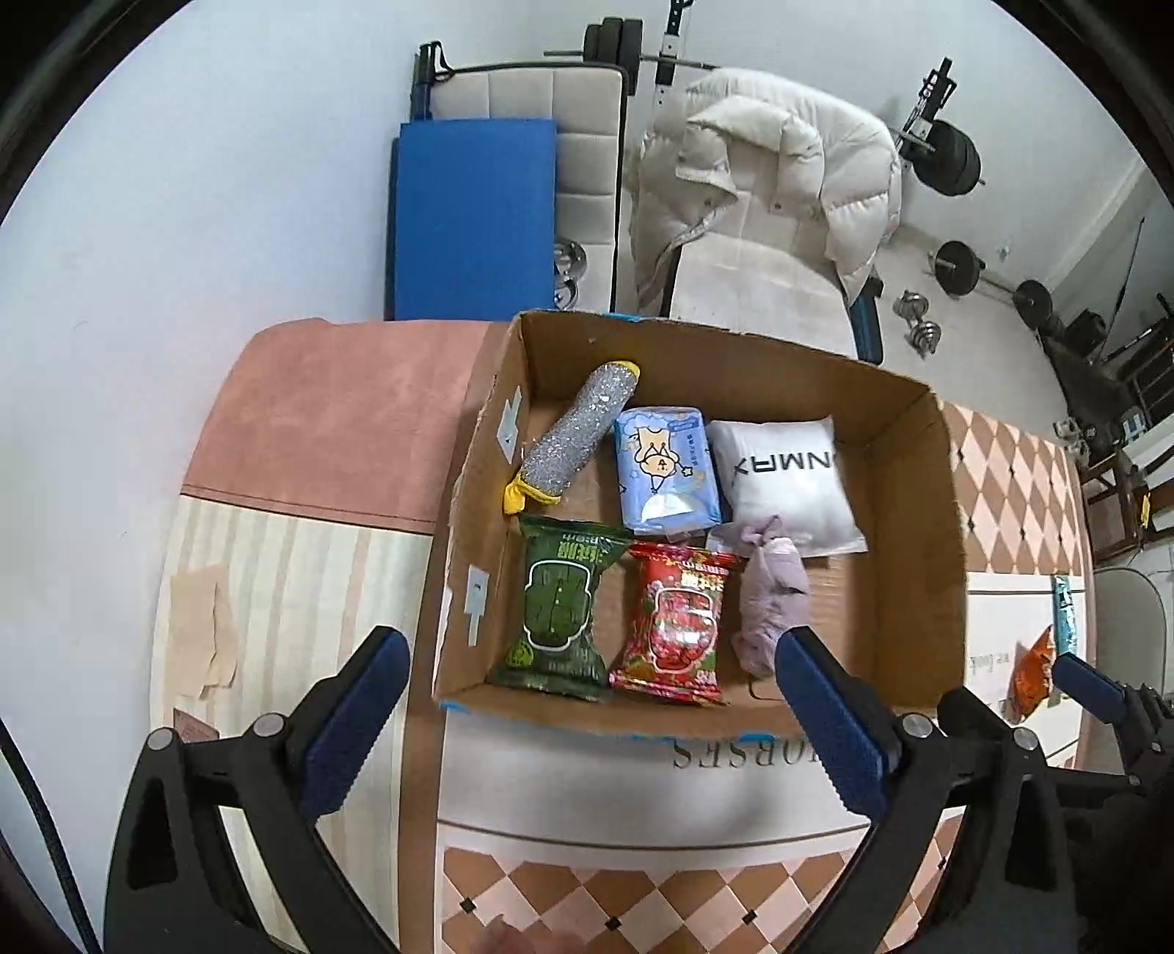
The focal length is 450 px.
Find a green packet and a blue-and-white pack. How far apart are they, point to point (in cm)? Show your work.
Green packet: at (556, 657), depth: about 28.6 cm
Blue-and-white pack: at (662, 448), depth: about 34.6 cm
Difference in the image plane: about 16.4 cm
Depth difference = 34.6 - 28.6 = 6.0 cm
Straight-line distance = sqrt(difference in the image plane^2 + depth difference^2) = sqrt(16.4^2 + 6.0^2) = 17.5 cm
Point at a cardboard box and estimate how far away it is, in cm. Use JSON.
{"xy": [890, 607], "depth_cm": 31.8}
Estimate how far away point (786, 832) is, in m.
0.280
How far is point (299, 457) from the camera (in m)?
0.376
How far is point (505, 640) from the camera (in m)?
0.324
